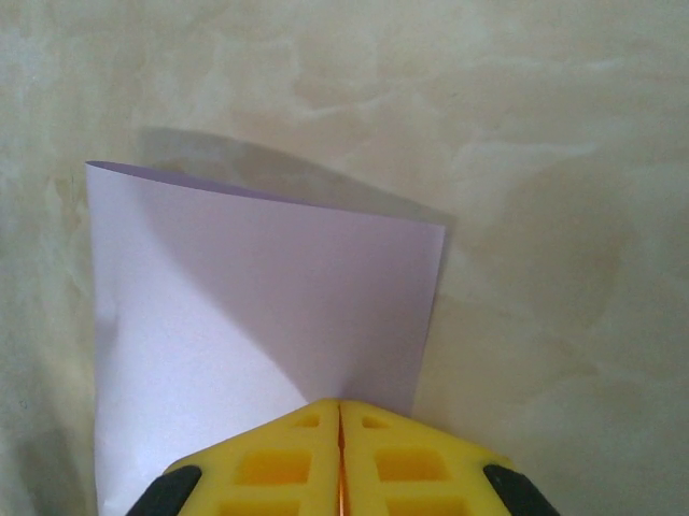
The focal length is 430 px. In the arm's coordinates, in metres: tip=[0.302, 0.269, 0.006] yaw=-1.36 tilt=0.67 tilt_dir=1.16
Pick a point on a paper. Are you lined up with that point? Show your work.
Paper: at (250, 305)
Spot straight below the gripper: (347, 422)
Gap right in the picture ~ -0.024 m
Gap up in the picture ~ 0.025 m
Picture right, in the arm's axes = (cos(yaw), sin(yaw)) = (cos(-1.36), sin(-1.36)) = (0.209, -0.978)
Picture up, in the arm's axes = (-sin(yaw), cos(yaw)) = (0.978, 0.209)
Move = gap right * picture right + gap up * picture up = -0.024 * (0.209, -0.978) + 0.025 * (0.978, 0.209) = (0.019, 0.029) m
Goal = tip + move = (0.302, 0.269) + (0.019, 0.029) = (0.321, 0.298) m
Distance to move = sqrt(0.019**2 + 0.029**2) = 0.035 m
Lined up (within 0.02 m)? 0.035 >= 0.02, so no
